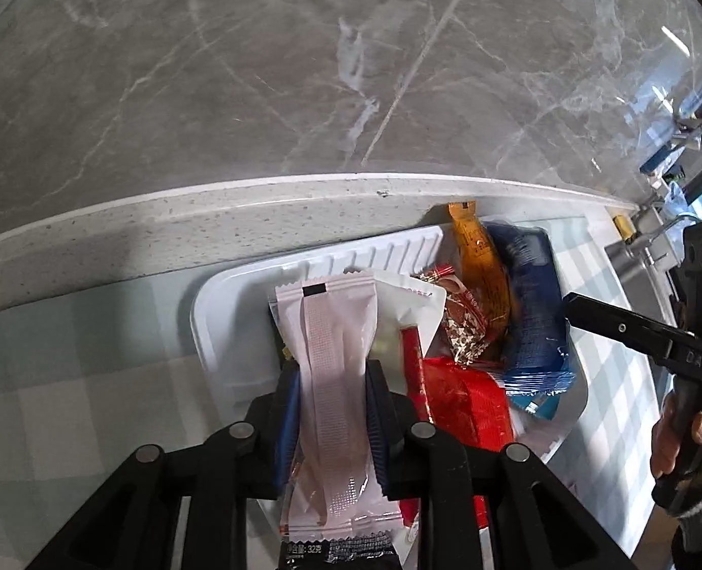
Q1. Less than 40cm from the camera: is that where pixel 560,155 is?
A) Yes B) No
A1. A)

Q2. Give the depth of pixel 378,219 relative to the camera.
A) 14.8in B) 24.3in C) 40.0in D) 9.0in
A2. D)

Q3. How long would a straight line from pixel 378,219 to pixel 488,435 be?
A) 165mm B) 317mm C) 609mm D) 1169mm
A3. A)

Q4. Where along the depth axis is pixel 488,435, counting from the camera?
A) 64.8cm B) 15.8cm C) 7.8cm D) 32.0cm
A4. B)

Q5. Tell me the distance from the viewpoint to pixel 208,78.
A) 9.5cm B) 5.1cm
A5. A)

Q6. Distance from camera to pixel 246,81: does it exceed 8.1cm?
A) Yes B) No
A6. A)

